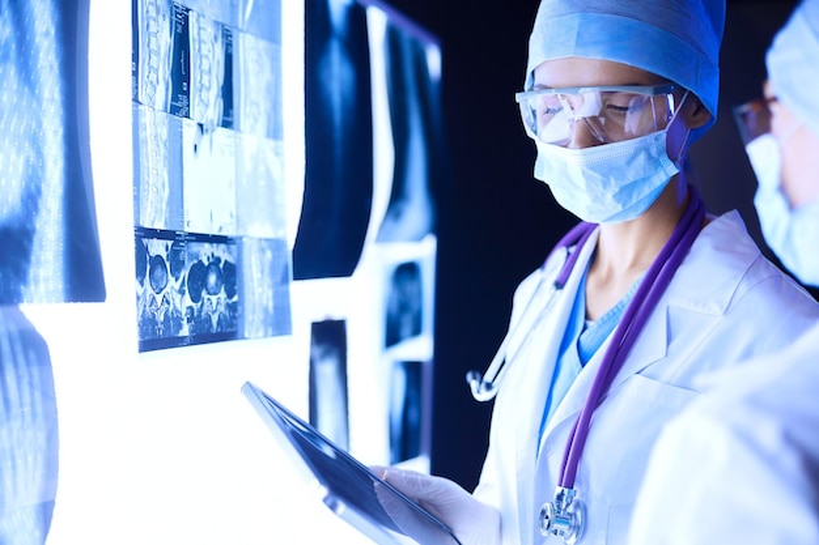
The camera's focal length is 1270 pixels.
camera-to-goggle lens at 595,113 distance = 1.126 metres
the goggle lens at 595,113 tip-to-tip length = 0.137 metres
